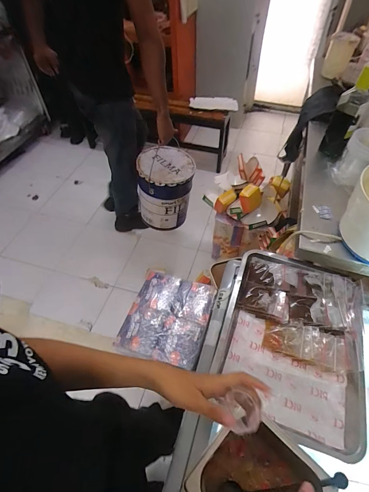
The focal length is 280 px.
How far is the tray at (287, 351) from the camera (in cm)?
61.8
